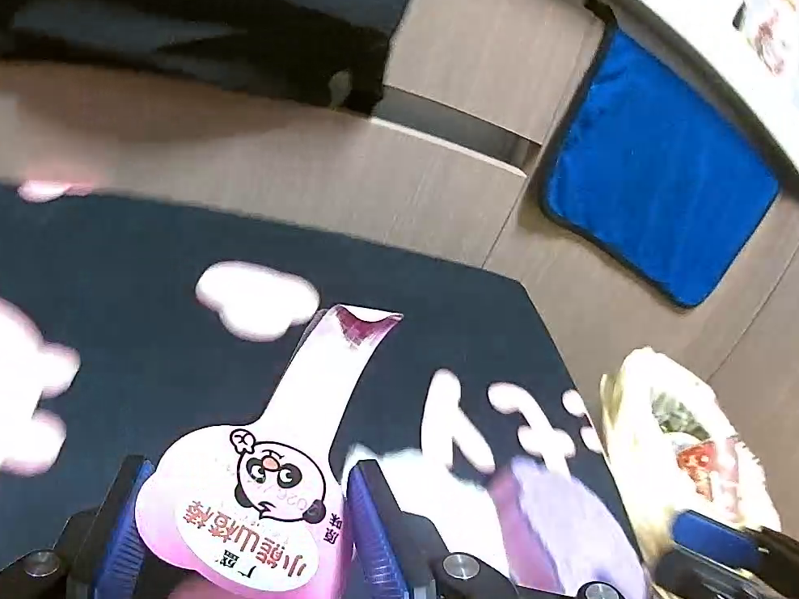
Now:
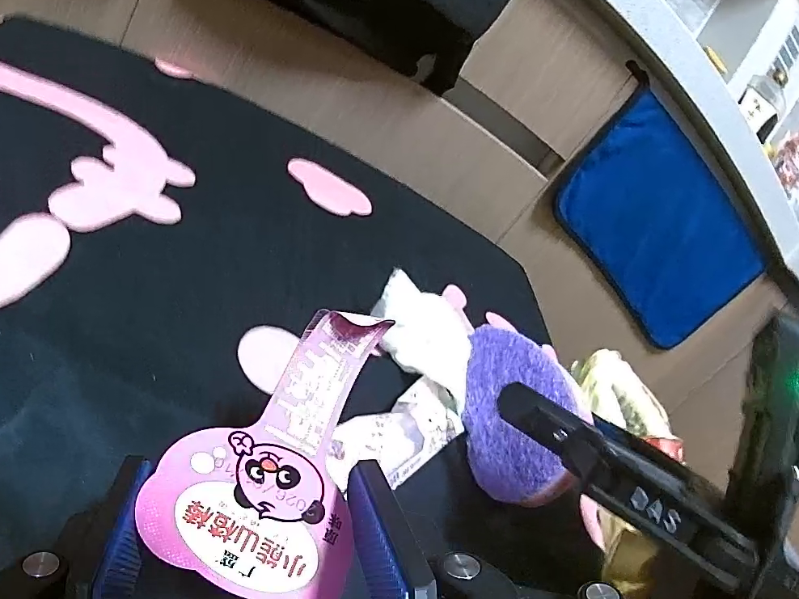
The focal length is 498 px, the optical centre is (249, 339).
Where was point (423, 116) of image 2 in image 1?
[357, 147]
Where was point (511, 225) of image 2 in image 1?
[496, 240]
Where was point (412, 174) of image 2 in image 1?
[364, 219]
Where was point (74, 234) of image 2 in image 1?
out of view
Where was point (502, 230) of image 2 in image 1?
[487, 250]
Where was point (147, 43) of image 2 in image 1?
[11, 162]
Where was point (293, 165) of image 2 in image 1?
[206, 281]
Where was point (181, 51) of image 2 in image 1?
[50, 160]
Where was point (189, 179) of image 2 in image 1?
[70, 373]
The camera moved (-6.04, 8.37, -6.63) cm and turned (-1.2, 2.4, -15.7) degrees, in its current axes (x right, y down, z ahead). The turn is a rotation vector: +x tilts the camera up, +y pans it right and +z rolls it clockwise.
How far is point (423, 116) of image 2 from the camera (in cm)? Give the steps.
Match in image 1: (357, 147)
Lens distortion: too large to triangulate
Estimated depth ≈ 40.8 cm
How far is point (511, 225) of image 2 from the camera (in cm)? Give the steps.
Match in image 1: (496, 240)
Lens distortion: too large to triangulate
Estimated depth ≈ 46.3 cm
